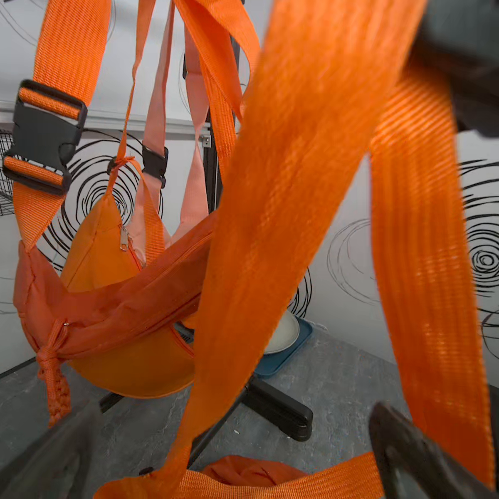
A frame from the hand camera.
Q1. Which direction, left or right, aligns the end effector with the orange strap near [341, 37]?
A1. Right.

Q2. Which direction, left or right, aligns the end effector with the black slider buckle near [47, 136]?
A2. Left.

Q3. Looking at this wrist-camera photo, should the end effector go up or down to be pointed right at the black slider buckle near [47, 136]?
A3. Up.

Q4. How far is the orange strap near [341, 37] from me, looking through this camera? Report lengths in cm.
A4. ~5.3 cm.

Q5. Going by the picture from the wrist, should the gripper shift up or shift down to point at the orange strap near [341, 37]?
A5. Up.

